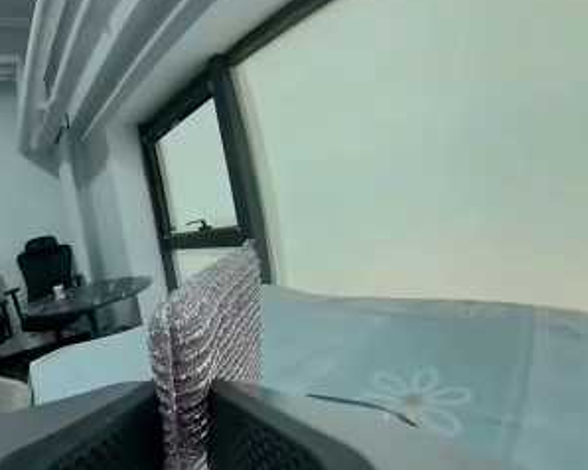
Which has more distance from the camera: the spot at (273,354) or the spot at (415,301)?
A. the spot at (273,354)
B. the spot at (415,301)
B
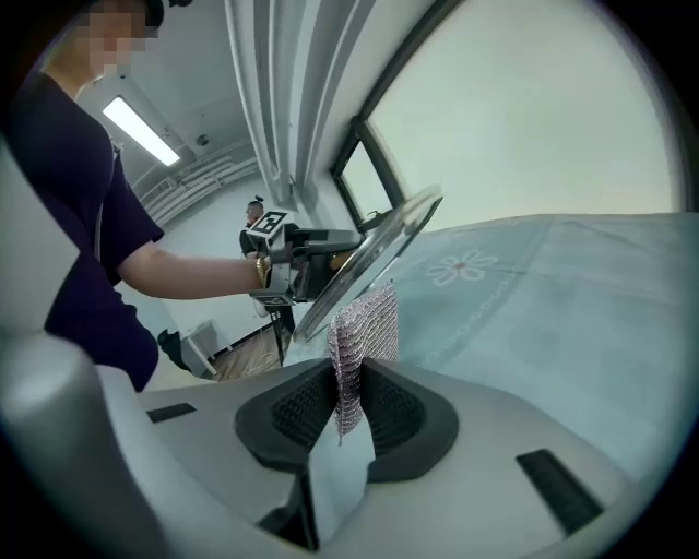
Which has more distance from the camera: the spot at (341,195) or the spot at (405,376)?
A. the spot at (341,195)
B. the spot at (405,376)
A
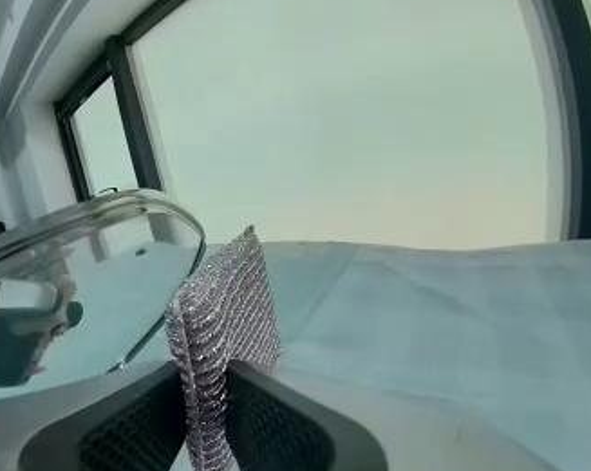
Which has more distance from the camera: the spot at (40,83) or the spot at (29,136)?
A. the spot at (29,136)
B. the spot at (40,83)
A
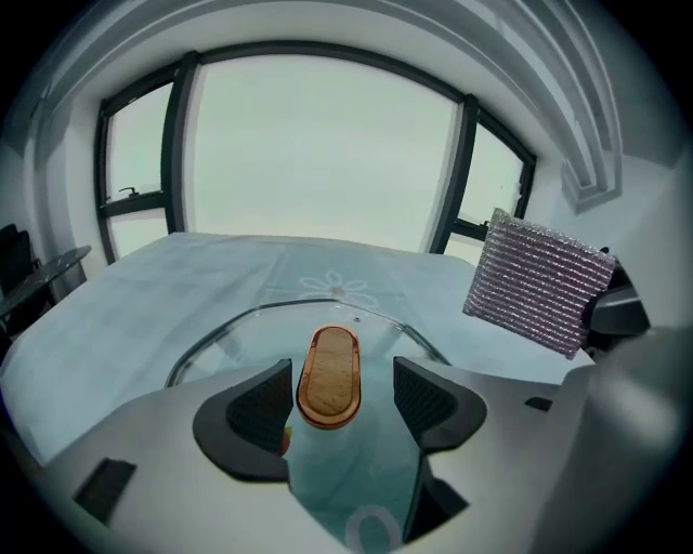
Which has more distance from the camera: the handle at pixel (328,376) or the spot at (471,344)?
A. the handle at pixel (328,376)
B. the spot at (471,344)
B
